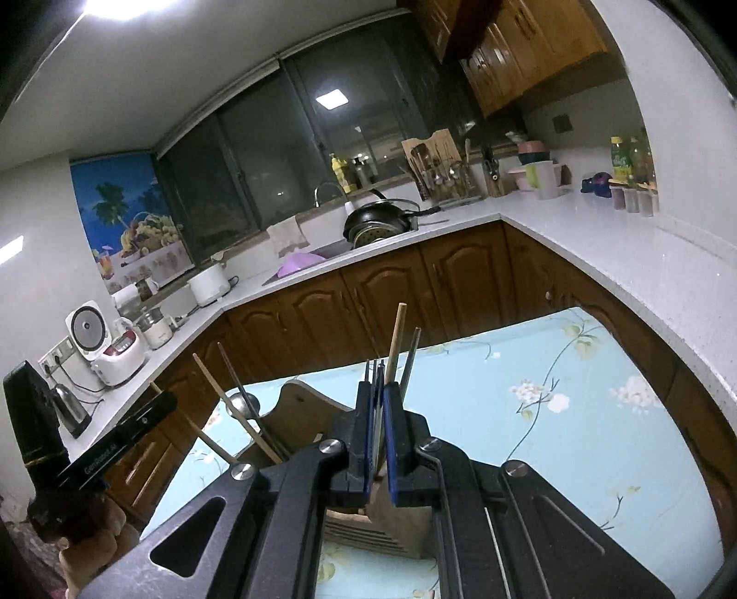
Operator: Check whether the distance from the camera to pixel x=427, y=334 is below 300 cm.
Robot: yep
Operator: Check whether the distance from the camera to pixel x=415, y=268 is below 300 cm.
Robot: yep
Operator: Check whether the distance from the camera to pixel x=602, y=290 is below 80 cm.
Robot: yep
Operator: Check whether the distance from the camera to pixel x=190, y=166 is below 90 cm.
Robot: nope
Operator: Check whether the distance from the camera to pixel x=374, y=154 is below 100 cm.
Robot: nope
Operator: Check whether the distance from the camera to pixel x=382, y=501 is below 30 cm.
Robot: yep
